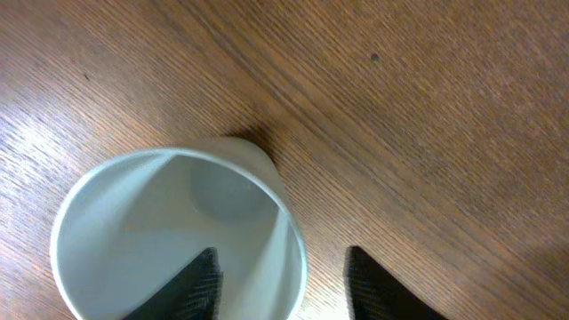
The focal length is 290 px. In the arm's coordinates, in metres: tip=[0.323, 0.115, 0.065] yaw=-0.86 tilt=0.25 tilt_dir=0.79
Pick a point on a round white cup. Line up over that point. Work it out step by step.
Round white cup: at (169, 201)
Spot straight below the gripper: (282, 257)
Error right in the image ≈ -0.062 m
Error up in the image ≈ 0.000 m
Image right, in the arm's axes = (cos(yaw), sin(yaw)) = (cos(-0.86), sin(-0.86)) = (0.652, -0.758)
Image up, in the arm's axes = (-sin(yaw), cos(yaw)) = (0.758, 0.652)
Move = error right × image right + error up × image up = -0.062 × (0.652, -0.758) + 0.000 × (0.758, 0.652) = (-0.040, 0.047) m
New position = tip + move = (0.323, 0.115) + (-0.040, 0.047) = (0.283, 0.162) m
Length of the move = √((-0.040)² + 0.047²) = 0.062 m
Already lined up (within 0.02 m)? 0.062 ≥ 0.02, so no
